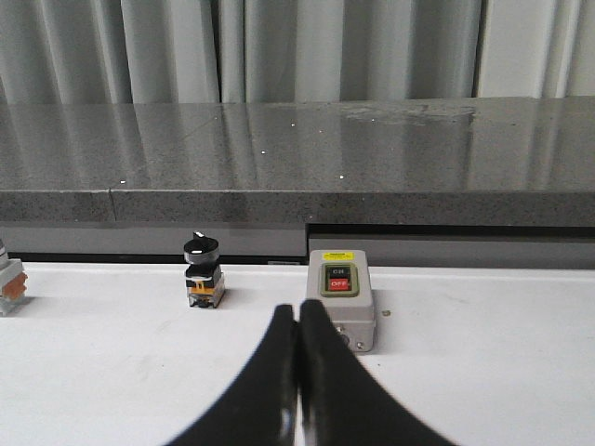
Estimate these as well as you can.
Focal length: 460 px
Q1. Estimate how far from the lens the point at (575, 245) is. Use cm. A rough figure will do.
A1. About 50 cm.

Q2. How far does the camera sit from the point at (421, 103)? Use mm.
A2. 991 mm, roughly.

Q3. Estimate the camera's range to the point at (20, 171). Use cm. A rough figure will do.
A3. I'd estimate 60 cm.

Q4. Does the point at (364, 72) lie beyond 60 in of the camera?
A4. no

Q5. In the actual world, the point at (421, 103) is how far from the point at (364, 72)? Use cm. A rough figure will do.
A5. Looks like 20 cm.

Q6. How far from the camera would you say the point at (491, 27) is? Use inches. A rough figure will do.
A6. It's roughly 39 in from the lens.

